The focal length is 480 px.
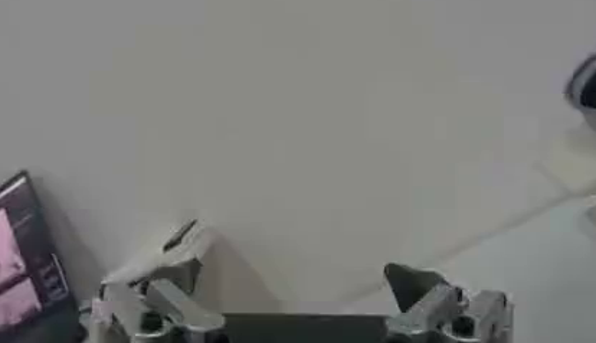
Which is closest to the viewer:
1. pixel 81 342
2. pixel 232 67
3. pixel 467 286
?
pixel 81 342

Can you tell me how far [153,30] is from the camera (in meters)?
0.688

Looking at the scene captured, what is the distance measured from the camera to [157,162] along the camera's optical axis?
29.41 inches

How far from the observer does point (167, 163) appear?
745mm

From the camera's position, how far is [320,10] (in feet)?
2.115

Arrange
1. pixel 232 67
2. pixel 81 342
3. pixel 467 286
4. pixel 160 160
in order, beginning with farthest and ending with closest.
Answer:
pixel 160 160, pixel 232 67, pixel 467 286, pixel 81 342

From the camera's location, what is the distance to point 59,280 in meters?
0.763

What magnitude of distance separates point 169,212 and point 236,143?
16.8 cm

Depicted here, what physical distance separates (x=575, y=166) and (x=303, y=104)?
0.423m

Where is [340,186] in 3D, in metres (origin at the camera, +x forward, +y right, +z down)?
(0.716, 0.062, 0.022)

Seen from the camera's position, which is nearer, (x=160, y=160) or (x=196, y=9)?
(x=196, y=9)

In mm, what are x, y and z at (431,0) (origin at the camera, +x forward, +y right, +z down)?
(619, 173, -222)

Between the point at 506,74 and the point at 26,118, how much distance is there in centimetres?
73.6

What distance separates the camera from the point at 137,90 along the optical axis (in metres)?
0.718

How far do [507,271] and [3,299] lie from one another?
2.594 feet

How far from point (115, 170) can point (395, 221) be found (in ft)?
1.478

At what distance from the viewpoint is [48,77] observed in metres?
0.733

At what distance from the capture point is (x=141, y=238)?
789 millimetres

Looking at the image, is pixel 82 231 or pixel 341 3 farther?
pixel 82 231

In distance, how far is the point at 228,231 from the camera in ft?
2.506

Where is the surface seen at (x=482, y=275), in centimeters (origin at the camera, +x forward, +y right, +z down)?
(62.6, 23.6, 13.3)

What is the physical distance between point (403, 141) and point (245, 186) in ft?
0.809

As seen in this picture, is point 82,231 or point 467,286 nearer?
point 467,286
